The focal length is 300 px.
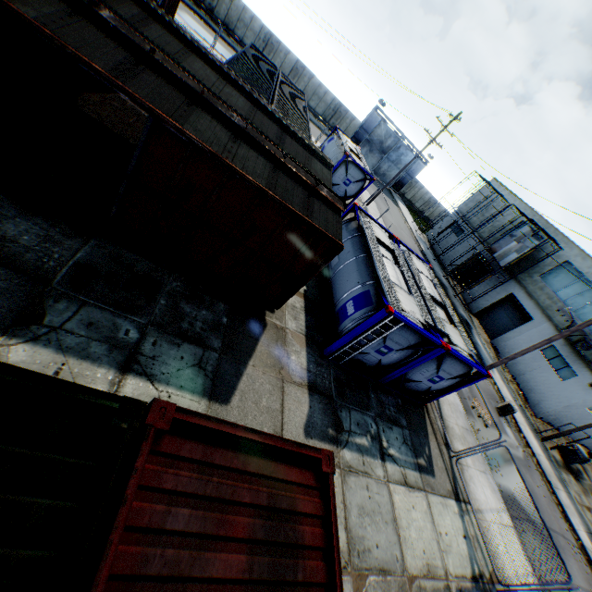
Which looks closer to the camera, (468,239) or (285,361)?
(285,361)

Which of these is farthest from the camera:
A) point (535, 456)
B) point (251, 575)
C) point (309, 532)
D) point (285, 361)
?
point (535, 456)

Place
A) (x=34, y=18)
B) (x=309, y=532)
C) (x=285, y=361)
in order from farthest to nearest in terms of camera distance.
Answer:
(x=285, y=361) > (x=34, y=18) > (x=309, y=532)

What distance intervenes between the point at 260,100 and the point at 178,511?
11088 mm

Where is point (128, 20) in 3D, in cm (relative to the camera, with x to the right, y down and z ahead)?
(-421, -690, 742)

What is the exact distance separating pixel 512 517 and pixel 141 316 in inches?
658

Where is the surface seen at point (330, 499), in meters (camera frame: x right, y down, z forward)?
(0.44, 2.59, 3.77)

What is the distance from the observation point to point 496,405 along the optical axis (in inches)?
769

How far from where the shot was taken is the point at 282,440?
3.81m

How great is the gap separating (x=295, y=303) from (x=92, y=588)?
939cm

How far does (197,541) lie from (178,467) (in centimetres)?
66

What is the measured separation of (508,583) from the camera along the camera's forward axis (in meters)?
8.97

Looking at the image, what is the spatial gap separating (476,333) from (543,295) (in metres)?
6.40

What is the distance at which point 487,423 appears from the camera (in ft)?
53.9

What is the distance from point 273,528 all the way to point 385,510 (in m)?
6.57

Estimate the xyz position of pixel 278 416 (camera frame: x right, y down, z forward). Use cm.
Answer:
(-45, 315, 773)

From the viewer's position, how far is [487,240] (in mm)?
33062

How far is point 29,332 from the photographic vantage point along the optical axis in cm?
533

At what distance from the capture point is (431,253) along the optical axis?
117ft

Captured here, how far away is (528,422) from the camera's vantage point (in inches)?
837

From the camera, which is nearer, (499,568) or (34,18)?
(34,18)

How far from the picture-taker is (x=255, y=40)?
34.0 meters

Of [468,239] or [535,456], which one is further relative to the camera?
[468,239]
